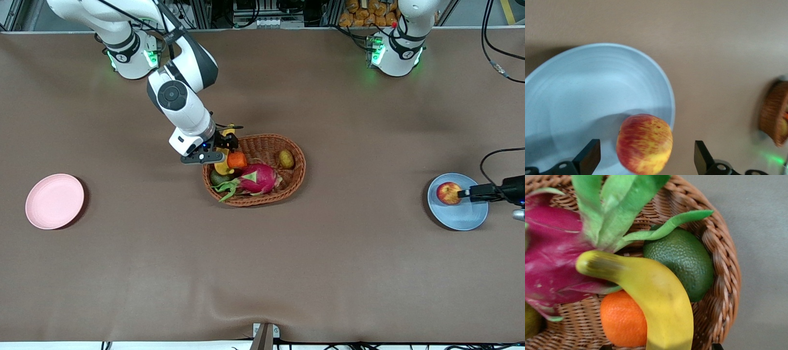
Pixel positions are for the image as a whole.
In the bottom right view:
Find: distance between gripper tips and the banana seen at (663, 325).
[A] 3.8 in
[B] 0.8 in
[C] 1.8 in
[C]
